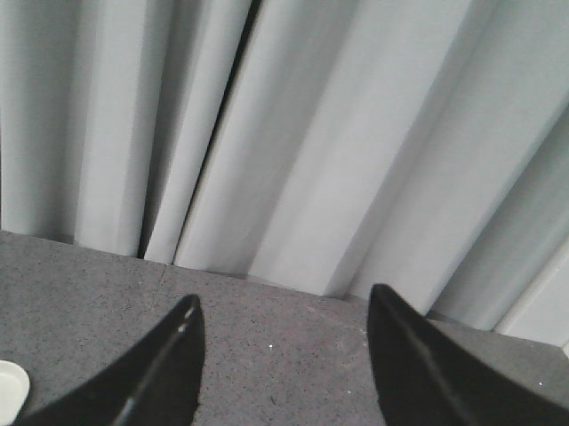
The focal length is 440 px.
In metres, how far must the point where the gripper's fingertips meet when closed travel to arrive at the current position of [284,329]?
0.513

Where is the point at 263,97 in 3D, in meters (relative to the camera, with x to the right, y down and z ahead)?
(-0.022, -0.128, 0.532)

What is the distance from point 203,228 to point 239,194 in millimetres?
72

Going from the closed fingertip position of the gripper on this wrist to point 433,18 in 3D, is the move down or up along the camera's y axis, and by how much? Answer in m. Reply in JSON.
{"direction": "up", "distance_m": 0.234}

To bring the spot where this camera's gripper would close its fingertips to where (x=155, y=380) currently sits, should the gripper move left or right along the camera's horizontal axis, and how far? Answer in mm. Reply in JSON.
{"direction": "left", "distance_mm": 24}

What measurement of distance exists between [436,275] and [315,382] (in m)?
0.257

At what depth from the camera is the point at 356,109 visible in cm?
55.8

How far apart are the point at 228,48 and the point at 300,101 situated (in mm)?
113

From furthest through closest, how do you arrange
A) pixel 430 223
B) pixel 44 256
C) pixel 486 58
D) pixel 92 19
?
1. pixel 430 223
2. pixel 44 256
3. pixel 486 58
4. pixel 92 19

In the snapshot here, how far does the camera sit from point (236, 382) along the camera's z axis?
0.521m

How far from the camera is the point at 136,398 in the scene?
0.068 metres

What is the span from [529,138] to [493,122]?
0.154ft

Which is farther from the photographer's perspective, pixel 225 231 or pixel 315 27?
pixel 225 231

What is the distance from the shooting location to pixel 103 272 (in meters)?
0.602

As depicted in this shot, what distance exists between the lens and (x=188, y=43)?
516 mm

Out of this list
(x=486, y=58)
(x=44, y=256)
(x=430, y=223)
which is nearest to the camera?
(x=486, y=58)

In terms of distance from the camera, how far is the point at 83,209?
62.0 centimetres

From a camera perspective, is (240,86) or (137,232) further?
(137,232)

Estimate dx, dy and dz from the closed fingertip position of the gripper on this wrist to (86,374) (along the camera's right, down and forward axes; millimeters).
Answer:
(-214, 153, 360)

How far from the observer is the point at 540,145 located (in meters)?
0.561

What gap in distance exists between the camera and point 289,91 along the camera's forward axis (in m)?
0.546

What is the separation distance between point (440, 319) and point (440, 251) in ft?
0.546

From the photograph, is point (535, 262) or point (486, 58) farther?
point (535, 262)

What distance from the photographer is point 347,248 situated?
0.638m

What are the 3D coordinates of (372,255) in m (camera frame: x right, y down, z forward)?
(0.145, 0.084, 0.696)

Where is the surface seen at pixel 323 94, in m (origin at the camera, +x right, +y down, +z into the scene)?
(0.053, -0.140, 0.567)

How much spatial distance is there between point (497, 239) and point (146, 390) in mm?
705
